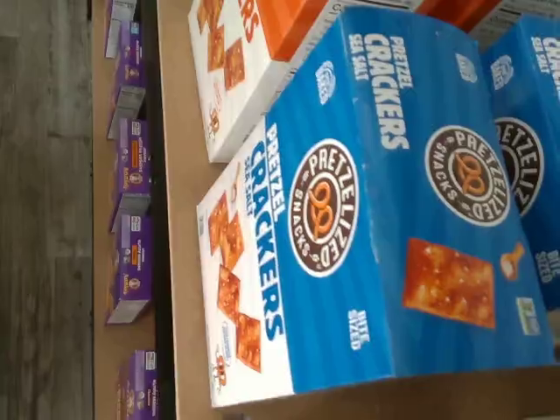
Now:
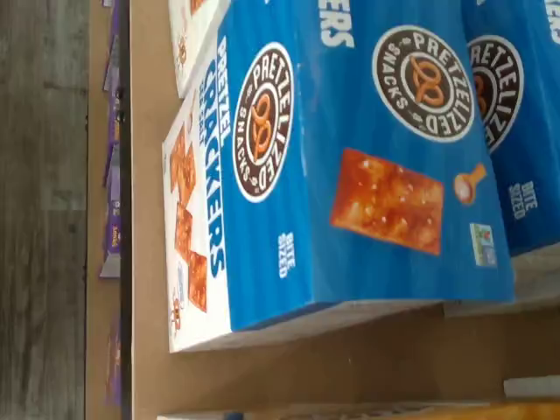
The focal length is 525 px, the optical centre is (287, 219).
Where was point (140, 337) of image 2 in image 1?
[184, 393]
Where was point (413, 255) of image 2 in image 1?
[474, 331]
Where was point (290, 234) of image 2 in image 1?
[363, 311]
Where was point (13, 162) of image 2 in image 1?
[19, 211]
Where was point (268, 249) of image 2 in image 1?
[335, 321]
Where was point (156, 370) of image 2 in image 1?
out of view
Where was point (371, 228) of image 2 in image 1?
[438, 308]
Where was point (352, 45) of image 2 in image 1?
[407, 147]
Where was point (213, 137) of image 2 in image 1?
[265, 212]
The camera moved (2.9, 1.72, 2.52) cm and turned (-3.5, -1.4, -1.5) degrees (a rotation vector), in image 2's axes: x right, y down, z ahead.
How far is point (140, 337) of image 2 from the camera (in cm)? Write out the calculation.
In image 1: (184, 393)
Lens distortion: small
With the camera's turn undone = (184, 393) rotated by (3.5, 1.4, 1.5) degrees = (195, 355)
Disparity in x = 195 - 140 = 55 px
Pixels from centre = 195 - 287 = -92 px
Depth = (focal length * move right - pixels from centre * move ahead) / disparity = (525 * 2.9 - (-92) * 2.52) / 55 = (1522.5 - (-231.84)) / 55 = 1754.34 / 55 = 31.9 cm
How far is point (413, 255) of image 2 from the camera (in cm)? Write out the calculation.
In image 1: (474, 331)
Lens distortion: small
With the camera's turn undone = (474, 331) rotated by (3.5, 1.4, 1.5) degrees = (484, 304)
Disparity in x = 484 - 413 = 71 px
Pixels from centre = 484 - 287 = 197 px
Depth = (focal length * move right - pixels from centre * move ahead) / disparity = (525 * 2.9 - 197 * 2.52) / 71 = (1522.5 - 496.44) / 71 = 1026.06 / 71 = 14.5 cm
